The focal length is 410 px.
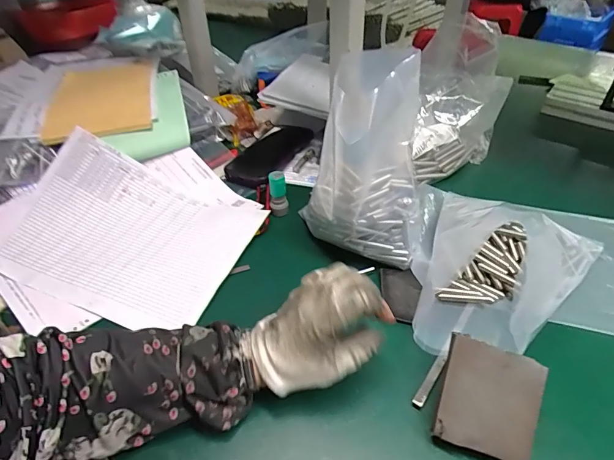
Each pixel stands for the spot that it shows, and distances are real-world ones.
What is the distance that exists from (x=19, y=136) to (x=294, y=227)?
0.410 m

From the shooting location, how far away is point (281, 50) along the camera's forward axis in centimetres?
85.8

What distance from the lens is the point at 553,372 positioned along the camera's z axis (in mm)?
364

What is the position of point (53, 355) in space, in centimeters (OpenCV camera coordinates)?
(-18.7, 9.3, 29.9)

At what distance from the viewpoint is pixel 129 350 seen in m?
0.319

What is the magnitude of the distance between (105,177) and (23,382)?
334 mm

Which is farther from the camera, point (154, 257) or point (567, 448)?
point (154, 257)

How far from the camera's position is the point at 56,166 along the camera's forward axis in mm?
555

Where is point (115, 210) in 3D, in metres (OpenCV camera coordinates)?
(-0.261, -0.026, 0.552)

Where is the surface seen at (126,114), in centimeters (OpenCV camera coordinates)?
(-25.8, -16.5, 58.0)

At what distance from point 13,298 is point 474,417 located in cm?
49.0

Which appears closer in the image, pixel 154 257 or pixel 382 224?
pixel 382 224

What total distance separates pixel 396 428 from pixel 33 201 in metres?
0.525

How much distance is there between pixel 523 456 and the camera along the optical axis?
0.984 ft

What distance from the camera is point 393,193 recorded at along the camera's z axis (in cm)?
45.5

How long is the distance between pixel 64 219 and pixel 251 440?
387 millimetres

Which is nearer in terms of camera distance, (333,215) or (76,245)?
(333,215)

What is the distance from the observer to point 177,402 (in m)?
0.322

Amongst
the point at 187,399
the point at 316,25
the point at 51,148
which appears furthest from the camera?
the point at 316,25

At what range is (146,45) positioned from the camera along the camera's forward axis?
1.096 metres

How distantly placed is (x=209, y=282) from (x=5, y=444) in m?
0.229

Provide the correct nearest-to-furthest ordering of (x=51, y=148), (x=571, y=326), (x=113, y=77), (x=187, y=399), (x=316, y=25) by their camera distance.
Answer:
(x=187, y=399) < (x=571, y=326) < (x=51, y=148) < (x=113, y=77) < (x=316, y=25)

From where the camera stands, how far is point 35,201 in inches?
21.30
